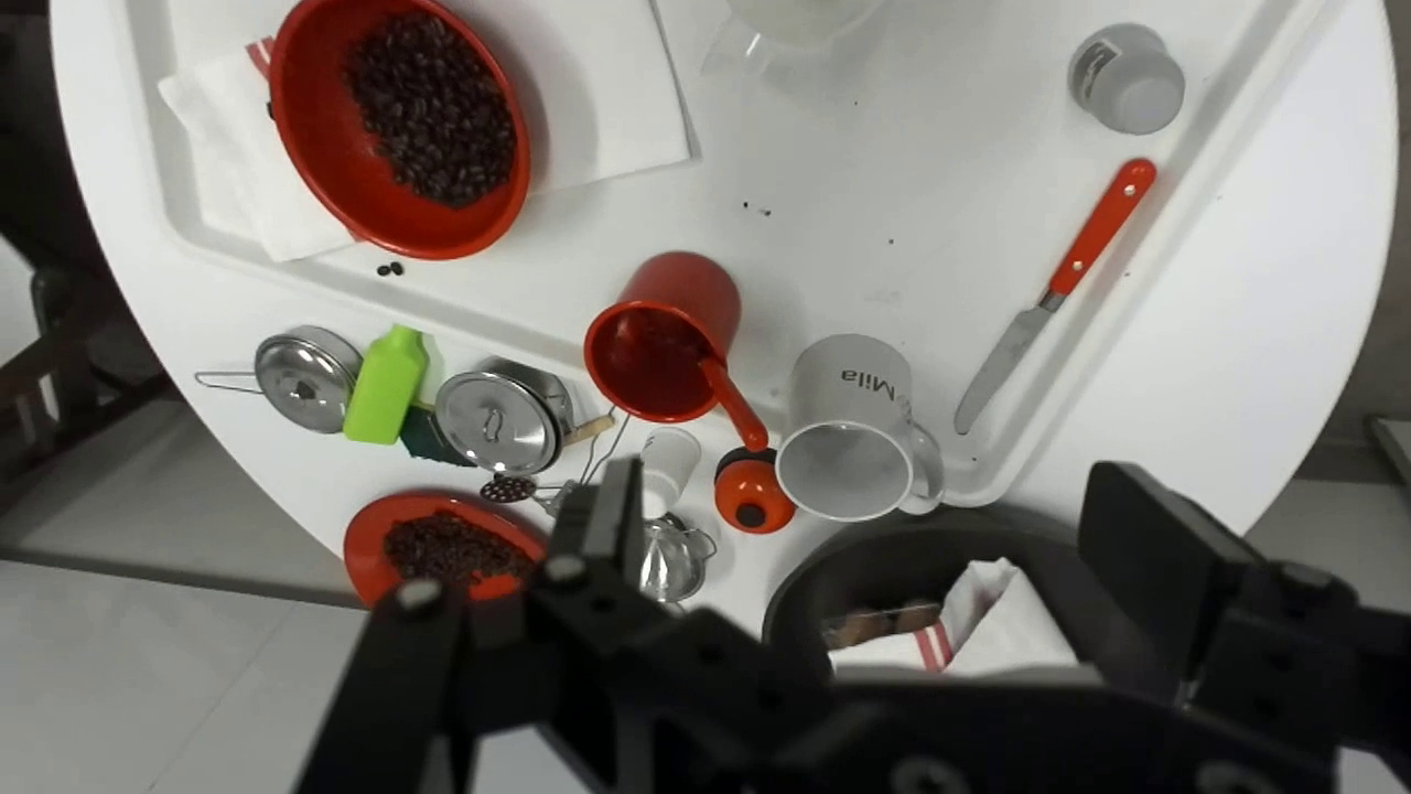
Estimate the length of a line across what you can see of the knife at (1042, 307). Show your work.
True size ≈ 20.5 cm
Endpoints: (955, 429), (1148, 160)
Apparent size = √((1148 − 955)² + (429 − 160)²) = 331 px
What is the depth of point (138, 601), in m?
1.192
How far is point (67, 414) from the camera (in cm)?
132.0
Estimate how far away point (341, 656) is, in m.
1.083
